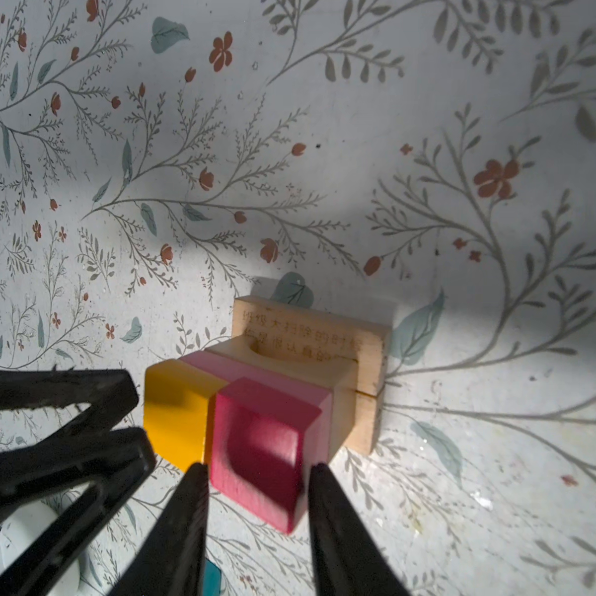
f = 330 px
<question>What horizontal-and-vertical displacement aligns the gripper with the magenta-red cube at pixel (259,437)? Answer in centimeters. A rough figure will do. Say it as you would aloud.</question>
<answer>Right by zero centimetres, up by one centimetre.</answer>
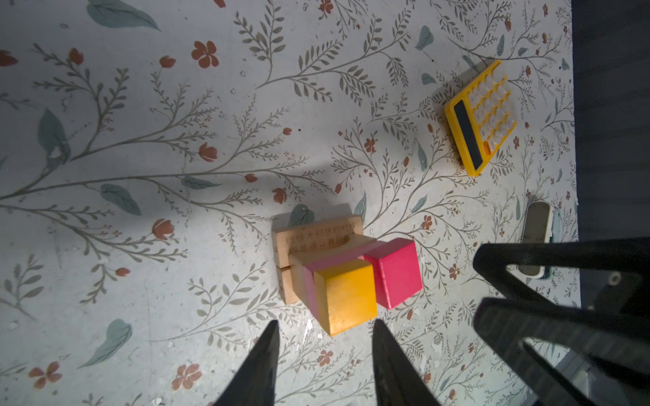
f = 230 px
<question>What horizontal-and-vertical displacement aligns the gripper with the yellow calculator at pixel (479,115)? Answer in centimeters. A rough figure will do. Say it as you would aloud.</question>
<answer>Right by eighteen centimetres, up by five centimetres.</answer>
